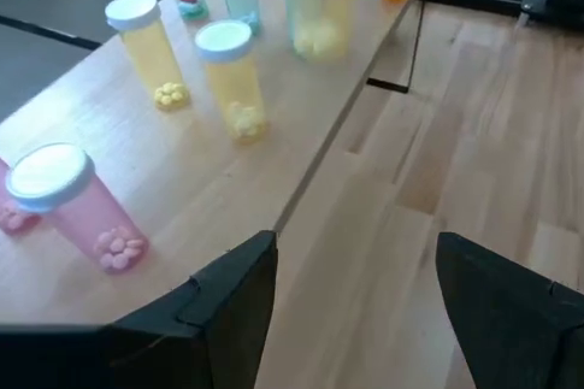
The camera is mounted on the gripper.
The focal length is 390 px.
Which side of the yellow bottle seen at (131, 11), left or right in the image, would need padding to protect it from a sideways knock against the cap seen at (223, 39)?

right

If you tore the picture into two strips with a vertical tear separating the pink bottle seen at (57, 189) from the cap seen at (223, 39), which strip would the pink bottle seen at (57, 189) be on, the right or left strip?

left

Once the picture is rotated 180 degrees, which would have the smaller top-origin y pixel value, the yellow bottle seen at (131, 11) or the pink bottle seen at (57, 189)?

the pink bottle

If a pan meant to centre the pink bottle seen at (57, 189) went the wrong way, which edge of the view would the pink bottle seen at (57, 189) drift toward, right or left?

left

Suppose a cable pulls the pink bottle seen at (57, 189) and the yellow bottle seen at (131, 11) toward the lens at the same speed. Does the yellow bottle seen at (131, 11) arrive first?

no

